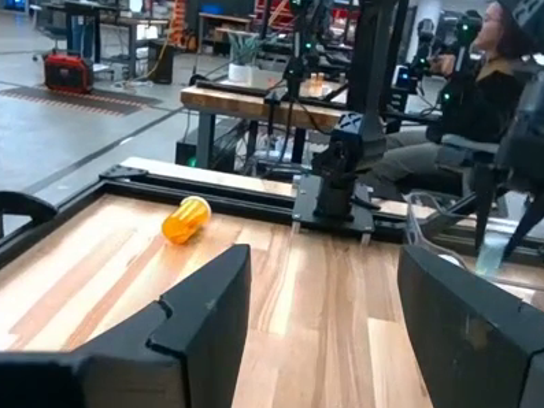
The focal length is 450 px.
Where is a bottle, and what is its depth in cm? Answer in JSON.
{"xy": [193, 214], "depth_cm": 61.8}
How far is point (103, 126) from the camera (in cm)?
391.5
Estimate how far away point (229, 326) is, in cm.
8.3
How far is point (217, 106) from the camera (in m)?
1.618
